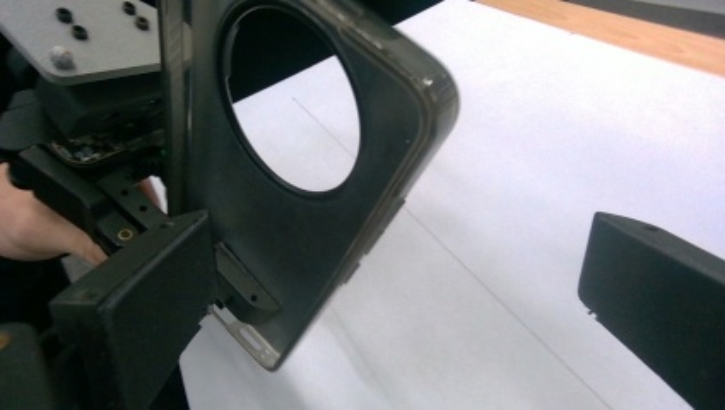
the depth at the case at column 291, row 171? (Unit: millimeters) 363
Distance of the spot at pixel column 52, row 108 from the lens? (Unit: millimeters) 142
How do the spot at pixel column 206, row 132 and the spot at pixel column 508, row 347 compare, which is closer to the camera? spot at pixel column 206, row 132
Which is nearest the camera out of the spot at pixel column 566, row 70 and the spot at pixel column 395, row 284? spot at pixel column 395, row 284
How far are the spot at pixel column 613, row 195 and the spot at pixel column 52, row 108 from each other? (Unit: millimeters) 332
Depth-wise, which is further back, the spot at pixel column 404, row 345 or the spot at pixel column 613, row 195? spot at pixel column 613, row 195
